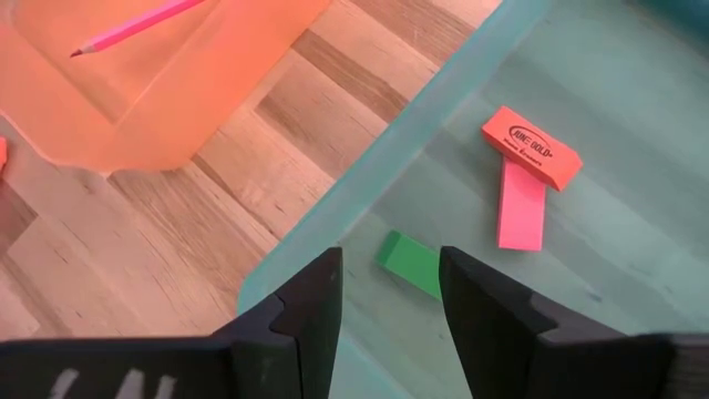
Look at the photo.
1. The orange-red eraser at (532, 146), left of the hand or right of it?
right
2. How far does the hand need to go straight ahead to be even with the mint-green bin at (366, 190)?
approximately 9.3 centimeters
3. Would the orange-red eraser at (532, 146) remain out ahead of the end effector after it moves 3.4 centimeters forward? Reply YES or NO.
YES
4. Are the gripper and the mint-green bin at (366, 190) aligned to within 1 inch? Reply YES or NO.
YES
